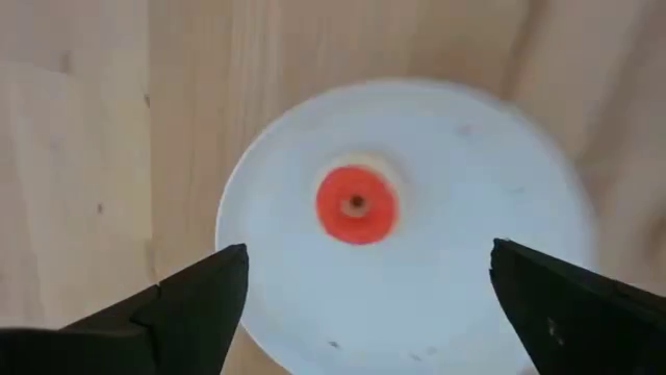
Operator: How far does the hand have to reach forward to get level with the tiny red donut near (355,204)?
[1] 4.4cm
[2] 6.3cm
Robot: 2
